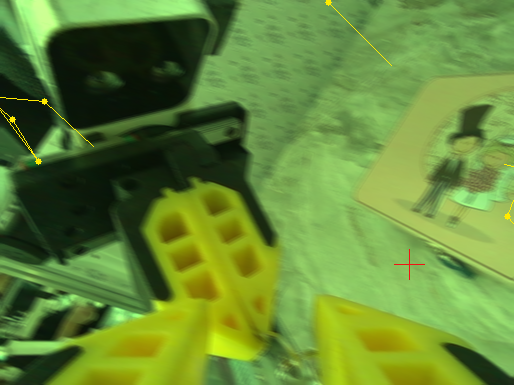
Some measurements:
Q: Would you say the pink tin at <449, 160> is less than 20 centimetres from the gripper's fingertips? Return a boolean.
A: false
